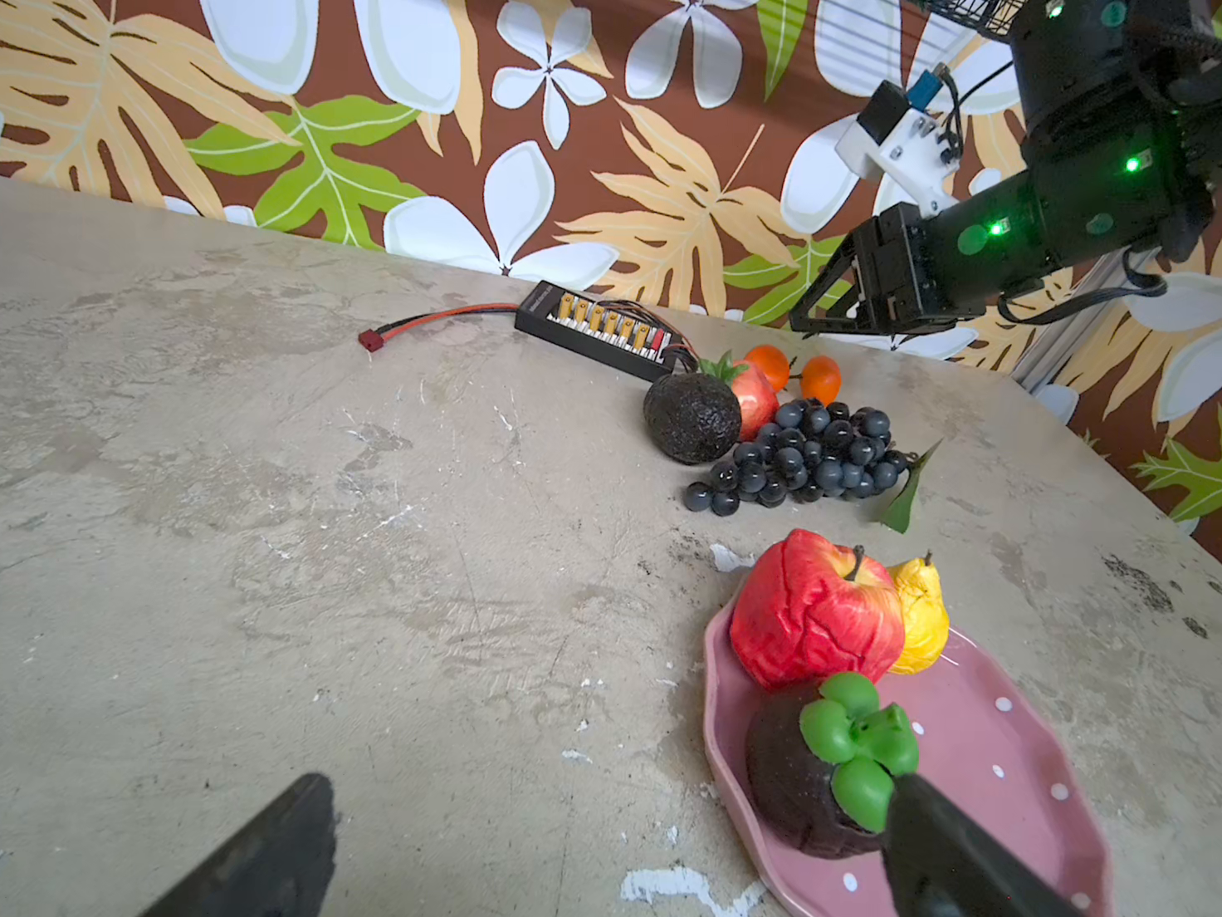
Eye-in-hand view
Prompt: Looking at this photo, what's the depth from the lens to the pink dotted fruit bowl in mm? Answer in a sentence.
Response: It's about 286 mm away.

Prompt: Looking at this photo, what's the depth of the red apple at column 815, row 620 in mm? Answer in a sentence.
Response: It's about 237 mm away.

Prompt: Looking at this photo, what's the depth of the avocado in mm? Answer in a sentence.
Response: It's about 366 mm away.

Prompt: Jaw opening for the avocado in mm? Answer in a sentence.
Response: That'd be about 65 mm.

